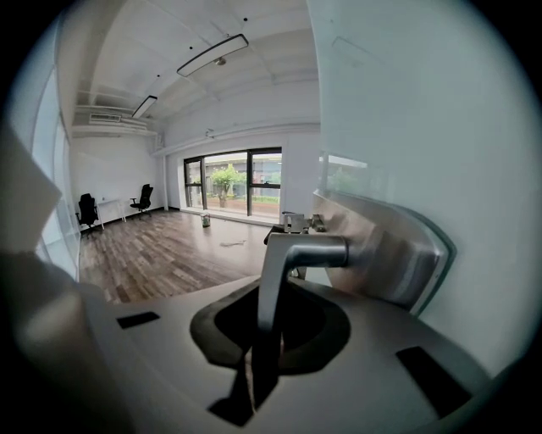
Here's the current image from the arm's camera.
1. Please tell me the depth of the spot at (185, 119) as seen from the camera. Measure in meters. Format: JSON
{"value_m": 3.114}
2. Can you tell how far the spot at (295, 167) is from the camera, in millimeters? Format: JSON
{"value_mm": 2564}
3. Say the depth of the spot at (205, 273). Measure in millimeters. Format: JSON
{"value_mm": 1420}
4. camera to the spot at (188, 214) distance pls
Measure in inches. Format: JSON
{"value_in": 153.6}
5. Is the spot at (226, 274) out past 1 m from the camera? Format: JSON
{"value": true}
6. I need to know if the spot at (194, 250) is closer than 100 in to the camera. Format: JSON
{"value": true}
